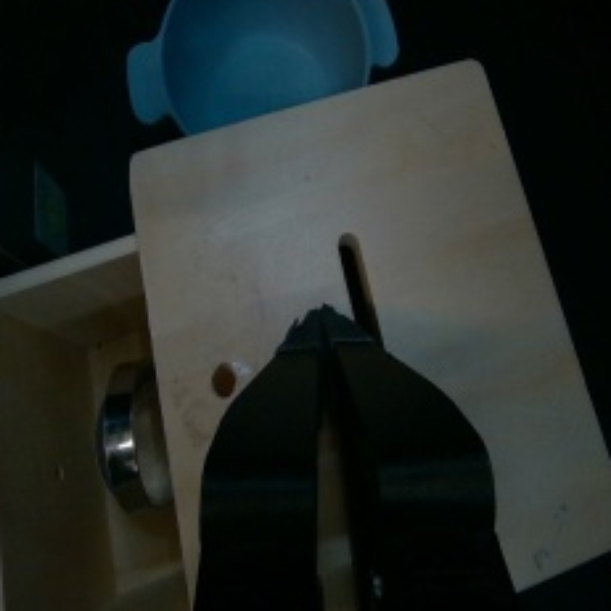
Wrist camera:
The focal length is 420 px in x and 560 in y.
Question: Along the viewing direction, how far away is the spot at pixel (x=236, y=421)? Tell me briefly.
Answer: The camera is 8.4 cm from the spot at pixel (x=236, y=421).

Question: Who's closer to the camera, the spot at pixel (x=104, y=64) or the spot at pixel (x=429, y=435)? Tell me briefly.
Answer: The spot at pixel (x=429, y=435) is the nearer one.

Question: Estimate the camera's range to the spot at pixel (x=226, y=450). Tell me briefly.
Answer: The camera is 7.6 cm from the spot at pixel (x=226, y=450).

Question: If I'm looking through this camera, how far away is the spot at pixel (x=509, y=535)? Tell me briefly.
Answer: The depth is 13.9 cm.

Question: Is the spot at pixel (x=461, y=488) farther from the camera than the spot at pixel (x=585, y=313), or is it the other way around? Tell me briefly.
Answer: The spot at pixel (x=585, y=313) is deeper.

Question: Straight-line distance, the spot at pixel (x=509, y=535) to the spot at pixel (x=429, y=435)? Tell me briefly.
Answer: It comes to 8.5 cm.

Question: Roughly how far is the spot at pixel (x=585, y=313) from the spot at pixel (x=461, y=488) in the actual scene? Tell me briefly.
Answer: I get 29.6 cm.

